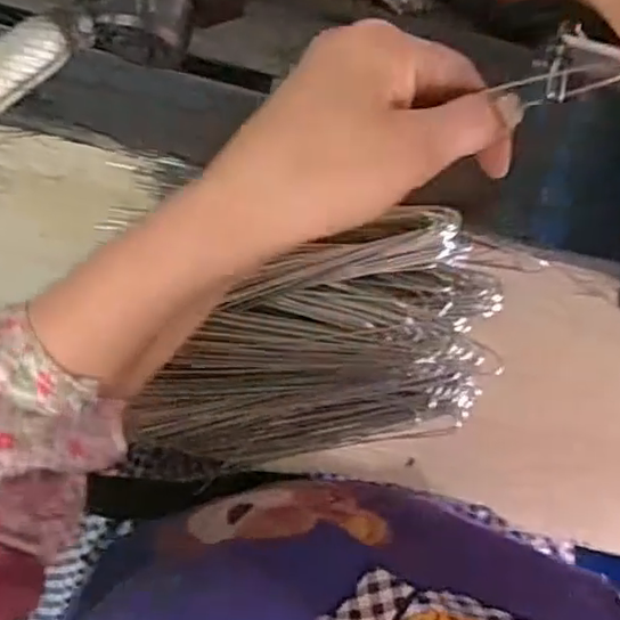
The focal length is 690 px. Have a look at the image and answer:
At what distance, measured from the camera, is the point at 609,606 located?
0.260 meters

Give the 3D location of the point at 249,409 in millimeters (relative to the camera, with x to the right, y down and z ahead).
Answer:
(-35, 56, 387)

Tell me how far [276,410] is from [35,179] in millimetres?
191

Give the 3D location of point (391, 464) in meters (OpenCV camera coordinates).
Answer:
(0.047, 0.093, 0.422)

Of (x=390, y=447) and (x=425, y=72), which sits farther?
(x=390, y=447)

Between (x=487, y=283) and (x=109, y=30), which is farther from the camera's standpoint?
(x=487, y=283)

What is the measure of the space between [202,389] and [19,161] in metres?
0.170

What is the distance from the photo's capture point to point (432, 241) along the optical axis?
364 millimetres

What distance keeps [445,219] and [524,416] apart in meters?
0.160

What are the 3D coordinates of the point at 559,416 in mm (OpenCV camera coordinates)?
(156, 68, 455)

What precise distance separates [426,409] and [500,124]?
17.4 centimetres

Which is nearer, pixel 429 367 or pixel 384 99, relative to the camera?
pixel 384 99

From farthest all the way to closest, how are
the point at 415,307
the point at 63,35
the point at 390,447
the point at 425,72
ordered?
the point at 390,447
the point at 415,307
the point at 425,72
the point at 63,35

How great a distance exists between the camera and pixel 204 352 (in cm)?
35.5

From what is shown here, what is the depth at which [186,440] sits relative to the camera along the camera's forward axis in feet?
1.277

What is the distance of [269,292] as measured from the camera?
1.138 ft

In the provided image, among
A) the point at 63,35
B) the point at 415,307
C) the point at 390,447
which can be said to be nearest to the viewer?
the point at 63,35

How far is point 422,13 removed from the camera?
41.1 centimetres

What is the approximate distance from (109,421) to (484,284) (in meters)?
0.210

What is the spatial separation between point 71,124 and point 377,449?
0.254 metres

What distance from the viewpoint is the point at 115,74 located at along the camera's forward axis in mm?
355

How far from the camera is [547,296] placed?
0.438m

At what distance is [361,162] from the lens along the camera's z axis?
0.781 feet
